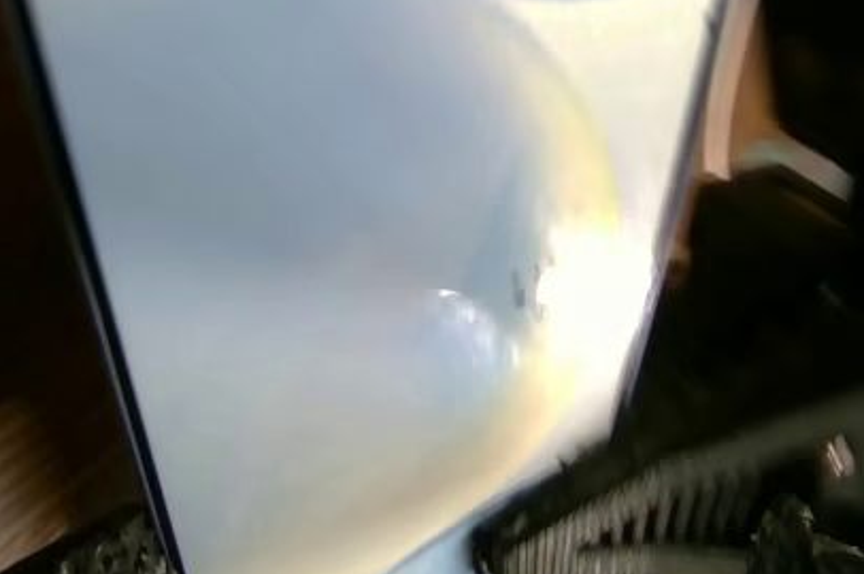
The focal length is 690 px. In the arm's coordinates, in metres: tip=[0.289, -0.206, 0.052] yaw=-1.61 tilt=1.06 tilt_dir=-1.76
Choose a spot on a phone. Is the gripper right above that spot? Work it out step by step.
Phone: at (367, 103)
Where the gripper would land: (359, 491)
Offset right in the image ≈ 0.011 m
Offset up in the image ≈ 0.055 m
Image right, in the arm's axes = (cos(yaw), sin(yaw)) = (cos(-1.61), sin(-1.61)) = (-0.039, -0.999)
Image up, in the arm's axes = (-sin(yaw), cos(yaw)) = (0.999, -0.039)
Move = offset right × image right + offset up × image up = 0.011 × (-0.039, -0.999) + 0.055 × (0.999, -0.039) = (0.055, -0.013) m
New position = tip + move = (0.289, -0.206) + (0.055, -0.013) = (0.344, -0.219) m
Length of the move = √(0.055² + (-0.013)²) = 0.057 m
Lined up (within 0.02 m)? 0.057 ≥ 0.02, so no
